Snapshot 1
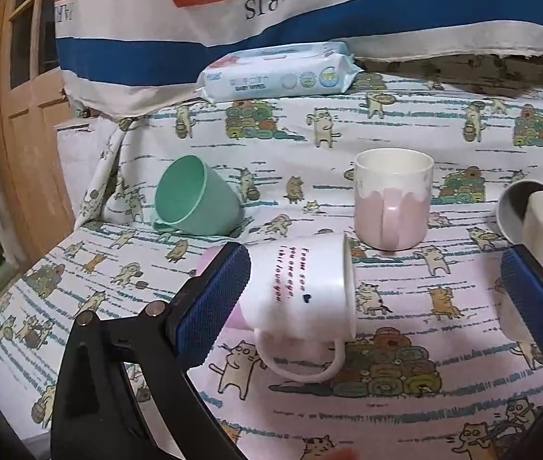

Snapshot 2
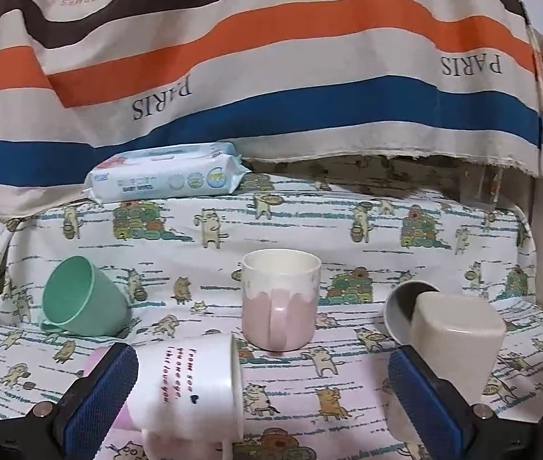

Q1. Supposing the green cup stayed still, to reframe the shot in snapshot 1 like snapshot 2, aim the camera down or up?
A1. Up.

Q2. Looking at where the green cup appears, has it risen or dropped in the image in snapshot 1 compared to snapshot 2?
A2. Risen.

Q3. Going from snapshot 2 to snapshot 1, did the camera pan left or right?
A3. Left.

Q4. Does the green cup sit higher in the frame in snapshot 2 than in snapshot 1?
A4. No.

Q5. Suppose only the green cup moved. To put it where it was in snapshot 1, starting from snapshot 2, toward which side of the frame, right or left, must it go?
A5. Right.

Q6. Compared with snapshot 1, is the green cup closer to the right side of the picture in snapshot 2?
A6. No.

